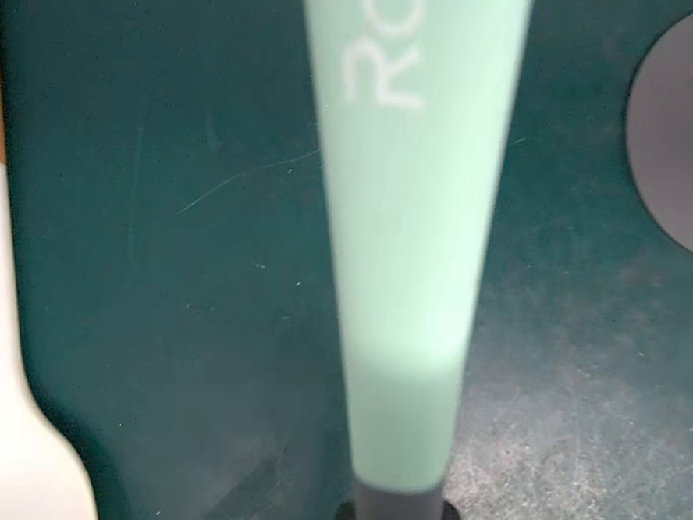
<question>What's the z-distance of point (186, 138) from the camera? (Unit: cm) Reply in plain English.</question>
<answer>Judging by eye, point (186, 138) is 27.8 centimeters from the camera.</answer>
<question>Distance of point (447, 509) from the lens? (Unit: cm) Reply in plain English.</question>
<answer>Point (447, 509) sits 8.9 centimeters from the camera.</answer>
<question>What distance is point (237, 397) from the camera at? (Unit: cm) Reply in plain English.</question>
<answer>The distance between the lens and point (237, 397) is 28.1 centimeters.</answer>
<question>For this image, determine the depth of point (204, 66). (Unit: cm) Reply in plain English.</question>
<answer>Point (204, 66) appears at a camera distance of 27.7 centimeters.</answer>
